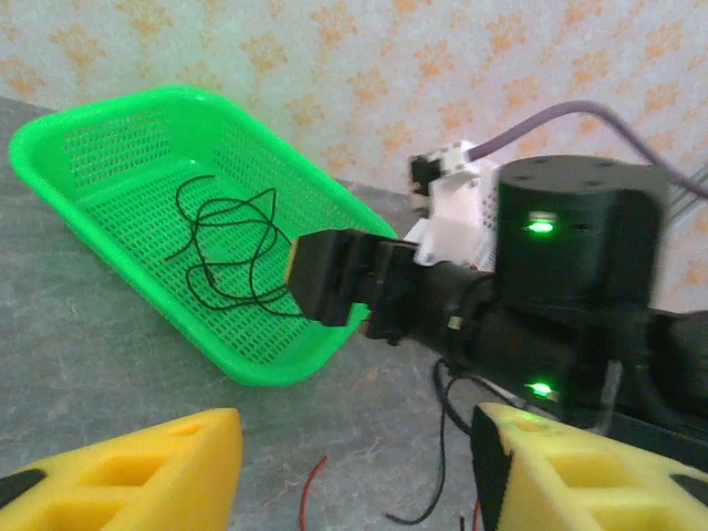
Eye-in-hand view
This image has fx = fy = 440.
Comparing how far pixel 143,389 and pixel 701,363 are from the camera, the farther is pixel 143,389.
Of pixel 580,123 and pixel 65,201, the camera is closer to pixel 65,201.
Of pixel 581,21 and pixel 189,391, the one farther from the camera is pixel 581,21.
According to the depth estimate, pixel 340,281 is 10.5 inches from the camera.
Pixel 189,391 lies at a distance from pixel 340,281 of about 9.4 inches.
